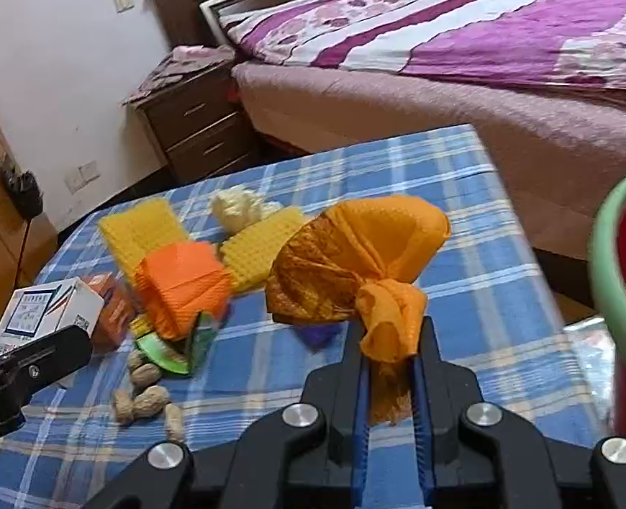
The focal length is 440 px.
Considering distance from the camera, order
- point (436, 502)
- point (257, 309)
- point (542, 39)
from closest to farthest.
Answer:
point (436, 502) → point (257, 309) → point (542, 39)

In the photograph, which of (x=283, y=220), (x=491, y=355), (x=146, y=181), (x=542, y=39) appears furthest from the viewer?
(x=146, y=181)

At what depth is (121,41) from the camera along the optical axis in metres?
1.776

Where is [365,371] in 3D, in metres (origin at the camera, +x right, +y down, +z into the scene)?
(0.011, 0.027, 0.100)

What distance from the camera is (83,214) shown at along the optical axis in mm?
1992

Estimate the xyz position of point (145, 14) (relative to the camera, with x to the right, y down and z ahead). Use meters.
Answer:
(-0.847, -1.106, 1.780)

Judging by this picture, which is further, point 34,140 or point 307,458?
point 34,140

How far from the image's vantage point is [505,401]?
21.1 centimetres

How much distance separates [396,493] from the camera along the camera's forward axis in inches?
7.66

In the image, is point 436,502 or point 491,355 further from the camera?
point 491,355

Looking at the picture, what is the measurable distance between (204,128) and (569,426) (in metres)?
1.845

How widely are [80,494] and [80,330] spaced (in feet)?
0.514

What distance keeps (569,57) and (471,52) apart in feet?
0.838

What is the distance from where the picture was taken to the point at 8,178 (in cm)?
136.8

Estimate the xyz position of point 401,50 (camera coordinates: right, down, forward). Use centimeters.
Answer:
(22.0, -53.4, 105.6)

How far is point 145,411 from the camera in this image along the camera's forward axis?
0.915 feet

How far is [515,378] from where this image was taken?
0.219 m

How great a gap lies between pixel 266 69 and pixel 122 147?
855mm

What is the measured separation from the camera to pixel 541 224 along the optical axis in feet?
2.538

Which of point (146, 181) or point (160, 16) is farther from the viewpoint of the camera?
point (146, 181)

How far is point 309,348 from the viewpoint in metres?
0.292

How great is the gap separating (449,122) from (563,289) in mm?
449

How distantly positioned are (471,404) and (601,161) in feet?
2.235
